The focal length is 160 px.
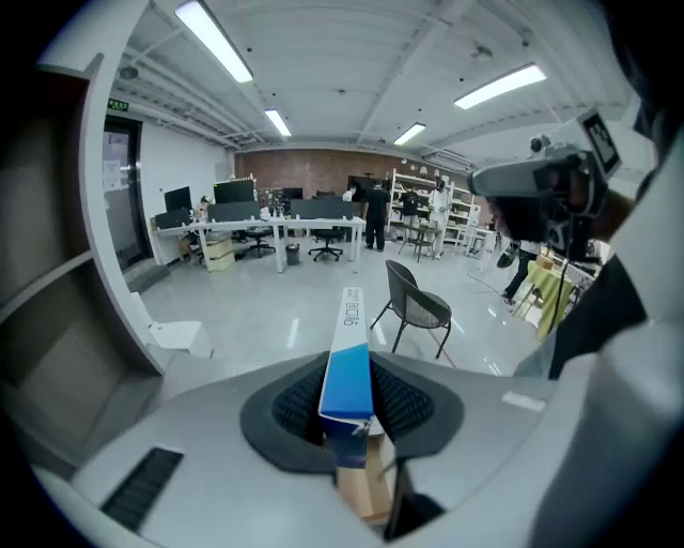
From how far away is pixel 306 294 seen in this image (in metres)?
1.857

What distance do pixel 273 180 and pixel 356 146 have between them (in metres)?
2.626

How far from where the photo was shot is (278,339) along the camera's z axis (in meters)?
1.230

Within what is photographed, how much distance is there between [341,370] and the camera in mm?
89

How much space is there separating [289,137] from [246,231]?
120.45 inches

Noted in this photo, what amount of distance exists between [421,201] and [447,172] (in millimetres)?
1590

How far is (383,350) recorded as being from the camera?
1193 mm

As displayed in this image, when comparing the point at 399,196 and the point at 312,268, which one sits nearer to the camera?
the point at 312,268

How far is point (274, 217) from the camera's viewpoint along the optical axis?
6.685 ft

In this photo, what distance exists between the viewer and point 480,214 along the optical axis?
15.125 ft

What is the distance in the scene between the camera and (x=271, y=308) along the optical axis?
5.210 feet

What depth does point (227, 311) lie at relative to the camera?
4.767ft

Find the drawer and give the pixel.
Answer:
(366, 493)

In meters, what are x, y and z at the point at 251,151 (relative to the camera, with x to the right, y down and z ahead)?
(-2.768, -3.646, 3.734)

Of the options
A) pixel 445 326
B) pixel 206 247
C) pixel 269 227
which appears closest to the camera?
pixel 445 326

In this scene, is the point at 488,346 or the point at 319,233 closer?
the point at 488,346

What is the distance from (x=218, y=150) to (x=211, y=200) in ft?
9.407

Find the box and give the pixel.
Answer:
[350, 320]

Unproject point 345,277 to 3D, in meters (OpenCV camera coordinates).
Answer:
(0.013, 0.054, 2.315)
